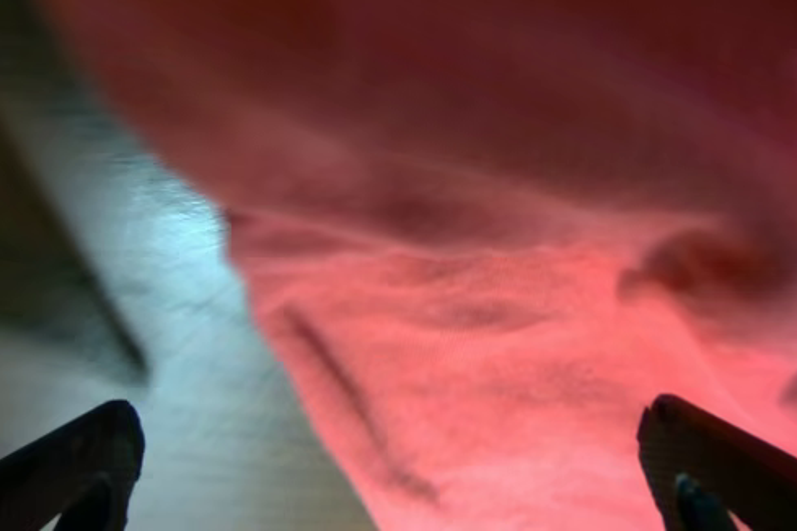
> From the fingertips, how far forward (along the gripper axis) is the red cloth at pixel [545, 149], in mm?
13 mm
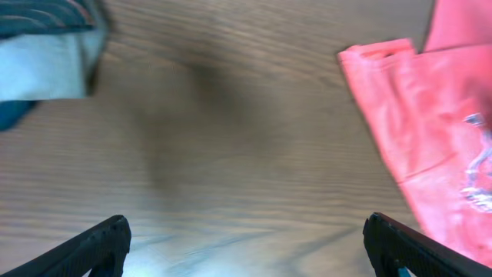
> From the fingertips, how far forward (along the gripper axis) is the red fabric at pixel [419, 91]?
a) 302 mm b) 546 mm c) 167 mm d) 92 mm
a
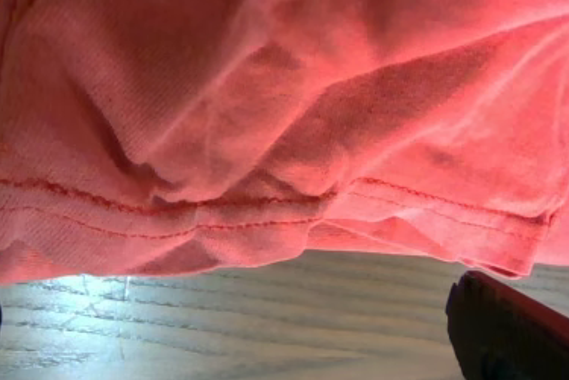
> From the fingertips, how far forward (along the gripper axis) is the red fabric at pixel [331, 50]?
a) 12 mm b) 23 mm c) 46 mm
c
